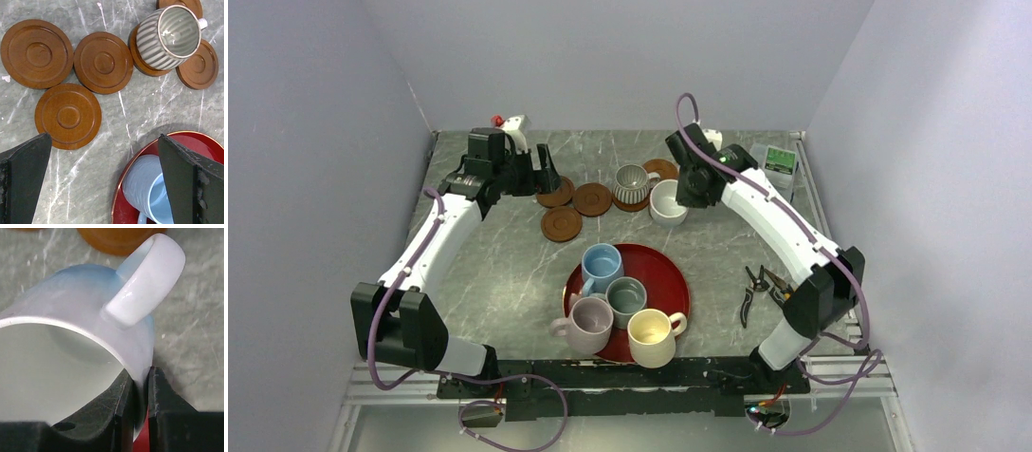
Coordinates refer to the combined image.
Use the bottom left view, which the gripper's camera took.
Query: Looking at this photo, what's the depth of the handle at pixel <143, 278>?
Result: 116 mm.
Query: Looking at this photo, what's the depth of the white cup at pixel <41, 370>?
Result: 188 mm.
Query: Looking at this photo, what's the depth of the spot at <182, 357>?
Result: 346 mm.
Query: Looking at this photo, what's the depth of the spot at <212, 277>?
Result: 313 mm.
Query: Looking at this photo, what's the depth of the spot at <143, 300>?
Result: 119 mm.
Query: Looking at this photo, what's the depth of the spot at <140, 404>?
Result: 134 mm.
